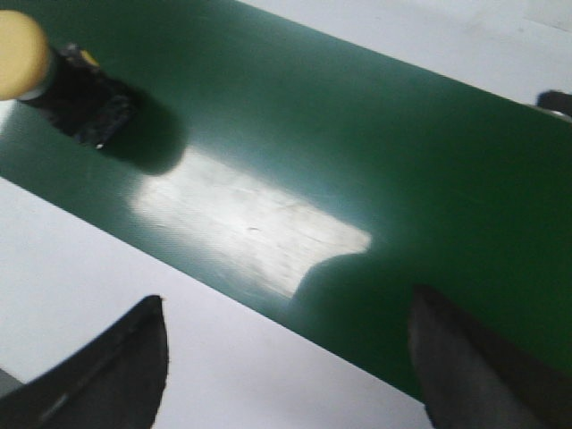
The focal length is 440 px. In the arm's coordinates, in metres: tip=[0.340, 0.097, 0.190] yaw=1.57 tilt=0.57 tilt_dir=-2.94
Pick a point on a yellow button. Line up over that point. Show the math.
Yellow button: at (24, 48)
Where the gripper would land: (321, 310)
Gap right in the picture ≈ -0.088 m
Gap up in the picture ≈ 0.090 m
Picture right, in the arm's axes = (cos(yaw), sin(yaw)) = (cos(1.57), sin(1.57)) = (0.001, 1.000)
Picture up, in the arm's axes = (-sin(yaw), cos(yaw)) = (-1.000, 0.001)
Move = gap right × picture right + gap up × picture up = -0.088 × (0.001, 1.000) + 0.090 × (-1.000, 0.001) = (-0.090, -0.088) m
Goal = tip + move = (0.340, 0.097) + (-0.090, -0.088) = (0.250, 0.009) m
Length of the move = √((-0.090)² + (-0.088)²) = 0.126 m
Lined up already (within 0.02 m)? 0.126 ≥ 0.02, so no
